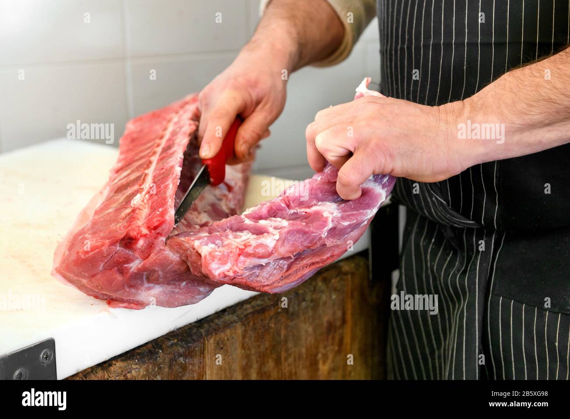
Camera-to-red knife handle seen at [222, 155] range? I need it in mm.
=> The camera is 744 millimetres from the red knife handle seen at [222, 155].
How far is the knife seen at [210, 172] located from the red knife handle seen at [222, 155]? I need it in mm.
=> The distance is about 21 millimetres.
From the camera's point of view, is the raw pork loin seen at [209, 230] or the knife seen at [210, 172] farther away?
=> the knife
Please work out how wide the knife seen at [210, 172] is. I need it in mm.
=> Maybe 22 millimetres.
